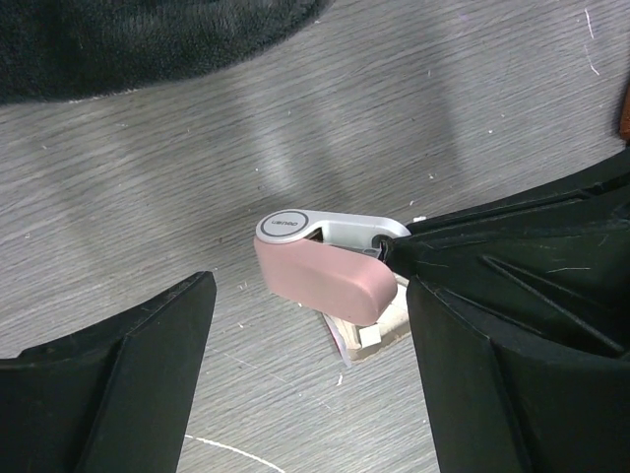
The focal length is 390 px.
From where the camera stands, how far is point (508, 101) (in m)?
0.222

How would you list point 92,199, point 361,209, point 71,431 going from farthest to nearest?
point 361,209 → point 92,199 → point 71,431

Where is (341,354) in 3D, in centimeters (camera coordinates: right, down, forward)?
(1.6, 6.9, 23.1)

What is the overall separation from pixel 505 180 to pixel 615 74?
0.095m

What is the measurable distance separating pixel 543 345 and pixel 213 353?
0.570ft

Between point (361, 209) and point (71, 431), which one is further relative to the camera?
point (361, 209)

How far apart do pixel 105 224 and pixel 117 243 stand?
0.43 inches

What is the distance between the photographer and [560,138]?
23.5 cm

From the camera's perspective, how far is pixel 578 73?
8.99 inches

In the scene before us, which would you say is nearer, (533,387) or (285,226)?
(533,387)

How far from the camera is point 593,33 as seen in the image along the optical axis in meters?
0.225

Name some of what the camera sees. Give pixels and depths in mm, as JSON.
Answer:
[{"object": "pink lid", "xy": [324, 276], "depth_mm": 139}]

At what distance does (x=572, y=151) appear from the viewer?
0.239 metres

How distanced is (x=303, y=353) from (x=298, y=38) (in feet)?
0.556

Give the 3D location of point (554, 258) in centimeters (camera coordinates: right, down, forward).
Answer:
(7.5, 0.6, 12.1)

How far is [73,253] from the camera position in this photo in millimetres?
186

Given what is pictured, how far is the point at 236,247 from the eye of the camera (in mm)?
204

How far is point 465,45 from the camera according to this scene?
0.685 feet
